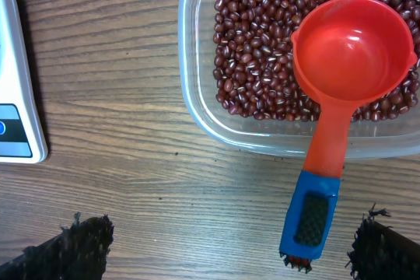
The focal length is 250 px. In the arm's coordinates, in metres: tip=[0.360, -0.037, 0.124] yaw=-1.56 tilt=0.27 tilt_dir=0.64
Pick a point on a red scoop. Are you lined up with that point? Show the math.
Red scoop: pixel (351, 53)
Where the gripper would land: (261, 148)
Gap right in the image ≈ 0.058 m
Gap up in the image ≈ 0.073 m
Image right, in the arm's axes = (cos(yaw), sin(yaw)) = (cos(-1.56), sin(-1.56)) = (0.011, -1.000)
Image up, in the arm's axes = (-sin(yaw), cos(yaw)) = (1.000, 0.011)
Move = gap right * image right + gap up * image up = 0.058 * (0.011, -1.000) + 0.073 * (1.000, 0.011) = (0.074, -0.057) m
New position = tip + move = (0.360, -0.037) + (0.074, -0.057) = (0.434, -0.094) m
Length of the move = sqrt(0.074^2 + (-0.057)^2) = 0.093 m
Lined up (within 0.02 m)? 0.093 >= 0.02, so no
